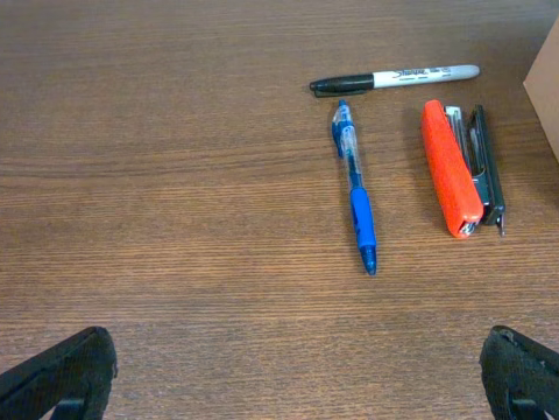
Operator: The blue pen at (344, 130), left of the hand or right of it?
(A) left (B) right
Robot: B
Operator: Along the gripper's forward direction, how far do the fingertips have left to the blue pen?
(A) 0.102m (B) 0.199m
Robot: B
